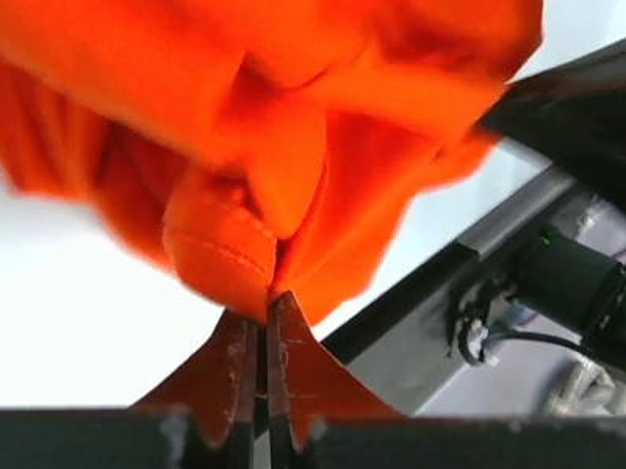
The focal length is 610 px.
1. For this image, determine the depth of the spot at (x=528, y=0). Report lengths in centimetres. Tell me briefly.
Maybe 16.9 centimeters.
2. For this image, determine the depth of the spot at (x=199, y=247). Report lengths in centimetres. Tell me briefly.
Maybe 12.4 centimeters.
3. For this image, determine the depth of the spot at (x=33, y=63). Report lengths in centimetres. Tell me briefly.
Maybe 11.8 centimeters.
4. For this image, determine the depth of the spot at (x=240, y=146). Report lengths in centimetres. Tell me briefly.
Maybe 12.8 centimeters.
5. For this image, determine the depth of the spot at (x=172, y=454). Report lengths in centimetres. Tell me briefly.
Maybe 3.4 centimeters.
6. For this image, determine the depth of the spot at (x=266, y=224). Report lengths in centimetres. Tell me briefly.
Maybe 13.2 centimeters.
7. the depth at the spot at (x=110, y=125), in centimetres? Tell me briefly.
It's roughly 15.3 centimeters from the lens.
